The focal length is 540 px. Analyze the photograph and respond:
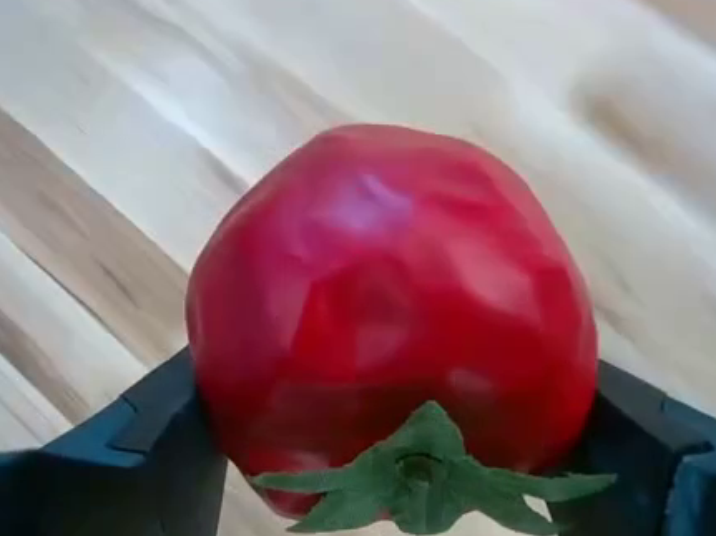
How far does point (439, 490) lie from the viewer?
6.9 centimetres

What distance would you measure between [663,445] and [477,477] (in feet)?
0.073

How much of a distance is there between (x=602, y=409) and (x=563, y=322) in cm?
1.7

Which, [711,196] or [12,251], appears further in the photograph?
[12,251]

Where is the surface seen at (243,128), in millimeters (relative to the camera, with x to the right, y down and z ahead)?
(-45, -55, 208)

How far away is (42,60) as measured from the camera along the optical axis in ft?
0.730

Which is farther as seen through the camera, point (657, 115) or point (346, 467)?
point (657, 115)

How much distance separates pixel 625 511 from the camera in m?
0.074

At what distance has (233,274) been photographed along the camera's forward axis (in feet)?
0.241

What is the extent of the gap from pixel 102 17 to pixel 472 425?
22.8 cm

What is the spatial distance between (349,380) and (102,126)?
0.200m

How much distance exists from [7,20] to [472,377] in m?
0.259

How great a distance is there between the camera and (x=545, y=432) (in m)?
0.072

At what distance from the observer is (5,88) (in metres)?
0.226

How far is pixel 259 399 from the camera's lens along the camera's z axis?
70mm

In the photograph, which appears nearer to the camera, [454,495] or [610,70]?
[454,495]

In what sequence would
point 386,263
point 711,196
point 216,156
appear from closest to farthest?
point 386,263, point 711,196, point 216,156

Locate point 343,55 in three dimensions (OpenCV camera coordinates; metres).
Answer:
(-0.006, -0.079, 0.200)

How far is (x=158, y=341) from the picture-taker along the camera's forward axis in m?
0.220

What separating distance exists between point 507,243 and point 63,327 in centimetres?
21.7

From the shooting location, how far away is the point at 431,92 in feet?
0.640

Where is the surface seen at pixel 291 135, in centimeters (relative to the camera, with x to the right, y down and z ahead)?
(-2.6, -5.1, 20.5)

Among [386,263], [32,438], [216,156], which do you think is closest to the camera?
[386,263]
